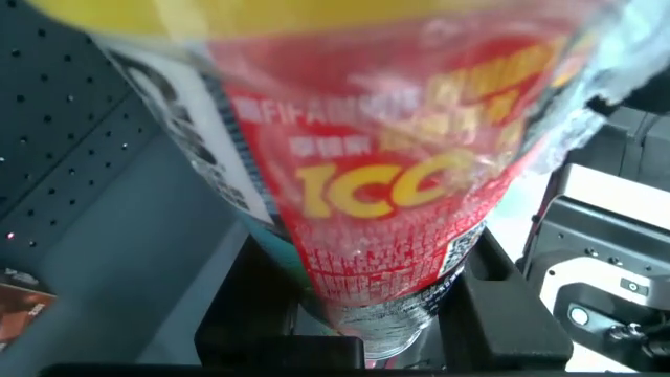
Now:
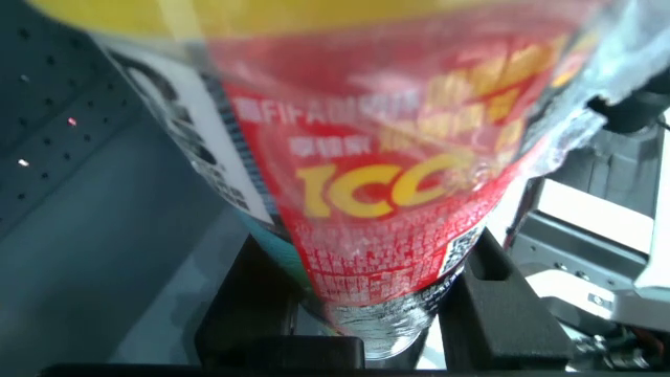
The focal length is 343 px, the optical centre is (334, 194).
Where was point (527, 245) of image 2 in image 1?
[554, 232]
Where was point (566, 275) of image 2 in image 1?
[597, 262]
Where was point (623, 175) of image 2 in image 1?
[657, 156]
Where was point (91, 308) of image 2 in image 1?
[134, 300]
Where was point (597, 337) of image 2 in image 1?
[632, 325]
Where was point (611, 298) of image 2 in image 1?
[648, 285]
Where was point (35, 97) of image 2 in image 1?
[79, 114]
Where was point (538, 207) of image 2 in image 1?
[565, 193]
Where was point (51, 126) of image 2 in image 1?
[94, 138]
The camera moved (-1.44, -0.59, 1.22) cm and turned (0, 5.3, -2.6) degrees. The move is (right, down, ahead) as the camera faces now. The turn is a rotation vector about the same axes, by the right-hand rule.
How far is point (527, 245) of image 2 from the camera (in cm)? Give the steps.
In image 1: (554, 232)
Lens distortion: small
Corrected for the turn = (554, 232) rotated by (0, -5.3, 2.6) degrees = (510, 239)
Parallax in x = 510 - 527 = -17 px
Pixels from centre = 510 - 334 = 176 px
Depth = (focal length * move right - pixels from centre * move ahead) / parallax = (343 * (-1.44) - 176 * 1.22) / (-17) = (-493.92 - 214.72) / (-17) = -708.64 / (-17) = 41.7 cm
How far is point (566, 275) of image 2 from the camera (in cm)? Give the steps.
In image 1: (597, 262)
Lens distortion: small
Corrected for the turn = (597, 262) rotated by (0, -5.3, 2.6) degrees = (547, 268)
Parallax in x = 547 - 566 = -19 px
Pixels from centre = 547 - 334 = 213 px
Depth = (focal length * move right - pixels from centre * move ahead) / parallax = (343 * (-1.44) - 213 * 1.22) / (-19) = (-493.92 - 259.86) / (-19) = -753.78 / (-19) = 39.7 cm
